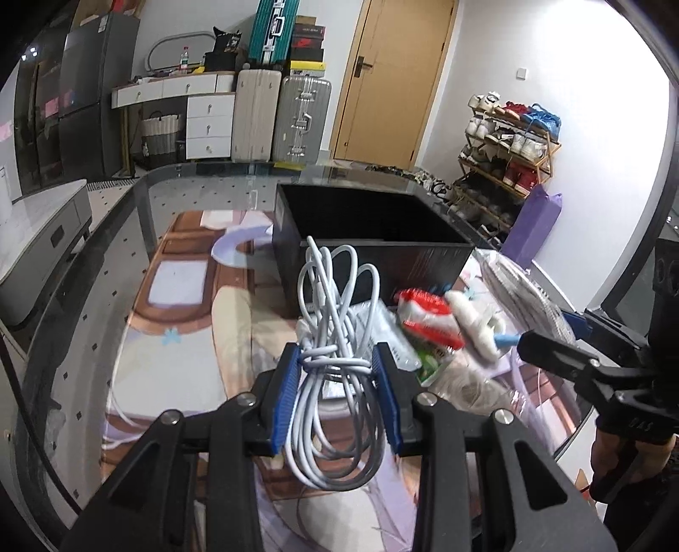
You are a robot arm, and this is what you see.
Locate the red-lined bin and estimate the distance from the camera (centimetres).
I don't see any red-lined bin in this image.
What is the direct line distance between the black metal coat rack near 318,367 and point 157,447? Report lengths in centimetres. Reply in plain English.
The camera can't see the black metal coat rack from here.
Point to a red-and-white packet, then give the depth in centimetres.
429,322, 18.8 centimeters
